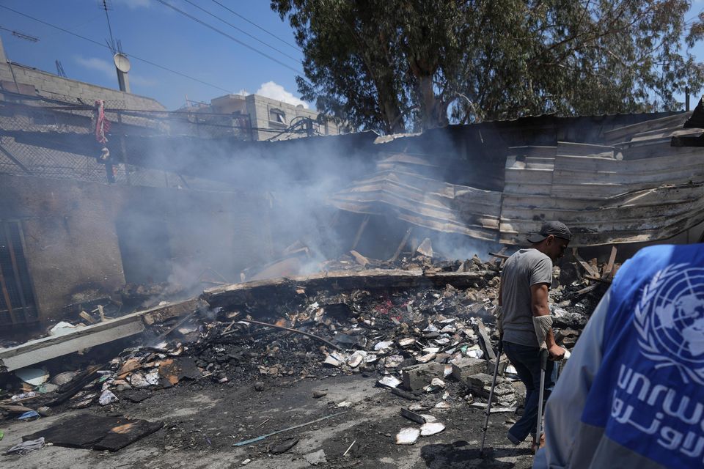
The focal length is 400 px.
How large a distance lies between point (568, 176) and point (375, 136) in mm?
5415

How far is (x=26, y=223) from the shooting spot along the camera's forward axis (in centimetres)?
836

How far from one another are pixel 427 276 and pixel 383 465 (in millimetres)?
4887

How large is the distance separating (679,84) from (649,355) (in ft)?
77.4

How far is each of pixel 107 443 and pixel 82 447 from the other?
0.30 metres

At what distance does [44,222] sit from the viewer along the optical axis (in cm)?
863

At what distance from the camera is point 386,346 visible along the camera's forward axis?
21.7ft

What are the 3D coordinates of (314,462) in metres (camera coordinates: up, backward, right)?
(-2.11, -3.72, -0.34)

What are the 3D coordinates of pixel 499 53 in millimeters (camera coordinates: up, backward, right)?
(6551, -14539, 5355)

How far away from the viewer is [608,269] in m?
7.96

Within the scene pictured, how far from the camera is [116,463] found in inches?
159

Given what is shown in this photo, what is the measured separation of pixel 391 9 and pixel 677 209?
405 inches

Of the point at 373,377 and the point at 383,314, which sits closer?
the point at 373,377

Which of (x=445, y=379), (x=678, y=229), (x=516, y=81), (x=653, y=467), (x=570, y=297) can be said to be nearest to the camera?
(x=653, y=467)

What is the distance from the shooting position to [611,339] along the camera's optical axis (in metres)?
1.12

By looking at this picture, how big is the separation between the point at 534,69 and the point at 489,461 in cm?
1615

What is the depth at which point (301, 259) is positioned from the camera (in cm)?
1102

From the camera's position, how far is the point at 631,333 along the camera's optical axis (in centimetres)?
108

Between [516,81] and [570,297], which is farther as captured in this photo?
[516,81]

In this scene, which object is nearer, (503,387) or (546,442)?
(546,442)

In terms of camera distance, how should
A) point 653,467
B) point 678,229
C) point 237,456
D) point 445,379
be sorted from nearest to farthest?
point 653,467 < point 237,456 < point 445,379 < point 678,229

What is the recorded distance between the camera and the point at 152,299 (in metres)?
9.70

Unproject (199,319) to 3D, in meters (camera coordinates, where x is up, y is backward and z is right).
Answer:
(-1.67, -7.82, -2.97)
